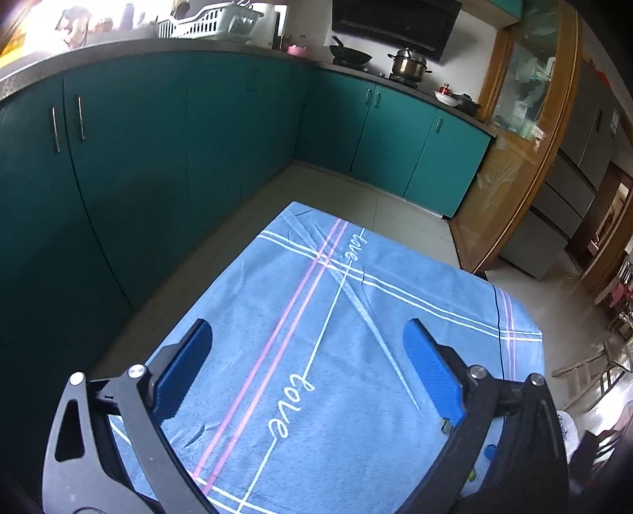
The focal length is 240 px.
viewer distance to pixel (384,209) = 1.5 m
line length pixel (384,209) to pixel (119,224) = 1.5 m
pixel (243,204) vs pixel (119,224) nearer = Pixel (119,224)
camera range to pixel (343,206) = 1.4 m
